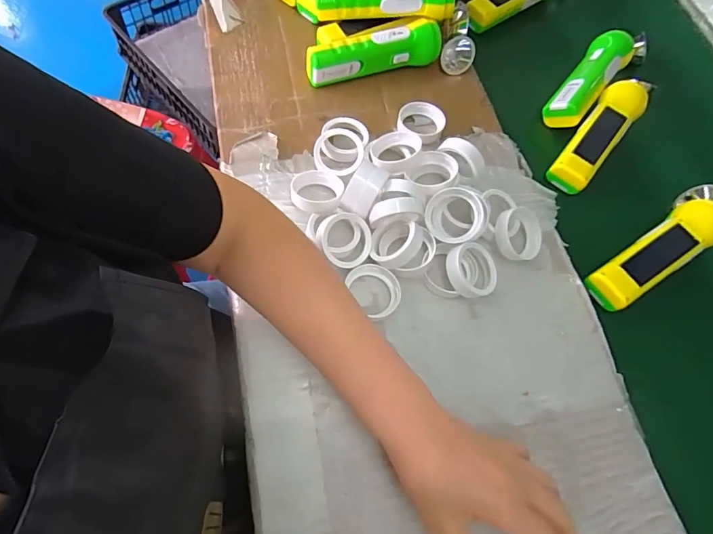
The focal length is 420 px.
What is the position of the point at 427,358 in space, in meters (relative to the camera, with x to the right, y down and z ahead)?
(0.063, 0.083, 0.392)

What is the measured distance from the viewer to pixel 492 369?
0.390 m

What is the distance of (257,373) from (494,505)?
202mm

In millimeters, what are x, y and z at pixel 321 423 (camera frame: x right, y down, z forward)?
(-30, 131, 350)

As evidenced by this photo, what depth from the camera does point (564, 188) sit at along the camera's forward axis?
0.483 meters

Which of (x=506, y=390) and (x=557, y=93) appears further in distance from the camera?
(x=557, y=93)

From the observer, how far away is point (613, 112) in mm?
491

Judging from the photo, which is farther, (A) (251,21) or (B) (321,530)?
(A) (251,21)

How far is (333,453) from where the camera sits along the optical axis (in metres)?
0.339

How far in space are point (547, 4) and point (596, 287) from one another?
453mm

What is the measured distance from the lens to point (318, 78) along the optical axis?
0.484 metres

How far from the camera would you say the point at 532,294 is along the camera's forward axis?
42.3 centimetres

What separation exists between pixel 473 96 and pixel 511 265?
220 mm

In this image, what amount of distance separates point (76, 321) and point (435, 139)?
1.353 ft

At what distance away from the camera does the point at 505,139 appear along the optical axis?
0.496 metres

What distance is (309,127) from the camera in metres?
0.477

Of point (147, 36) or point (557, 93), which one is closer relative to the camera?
point (557, 93)

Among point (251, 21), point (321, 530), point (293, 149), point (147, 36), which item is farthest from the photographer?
point (147, 36)

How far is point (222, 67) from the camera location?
0.484 meters

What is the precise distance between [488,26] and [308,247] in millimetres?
426

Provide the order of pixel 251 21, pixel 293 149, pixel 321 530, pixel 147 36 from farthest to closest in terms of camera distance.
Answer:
pixel 147 36 > pixel 251 21 > pixel 293 149 > pixel 321 530

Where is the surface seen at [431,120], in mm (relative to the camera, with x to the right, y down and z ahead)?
(85, -171, 503)

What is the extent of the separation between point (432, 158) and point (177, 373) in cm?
33.7
